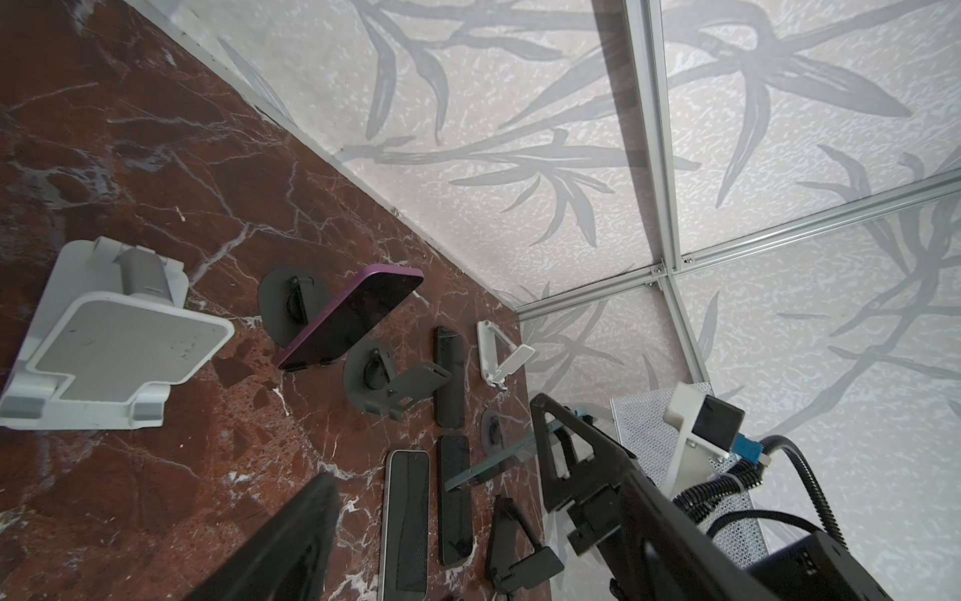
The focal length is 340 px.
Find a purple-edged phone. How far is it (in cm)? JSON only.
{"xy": [382, 284], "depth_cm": 27.7}
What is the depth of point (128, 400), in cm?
21.3
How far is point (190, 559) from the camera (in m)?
0.230
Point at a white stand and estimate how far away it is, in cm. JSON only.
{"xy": [115, 341], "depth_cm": 17.6}
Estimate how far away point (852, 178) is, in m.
0.590
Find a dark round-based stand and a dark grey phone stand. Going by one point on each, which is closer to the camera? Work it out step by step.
Dark round-based stand: pixel (292, 293), depth ~ 34.3 cm
Dark grey phone stand: pixel (365, 364), depth ~ 40.5 cm
Depths: 34.3 < 40.5
Answer: dark round-based stand
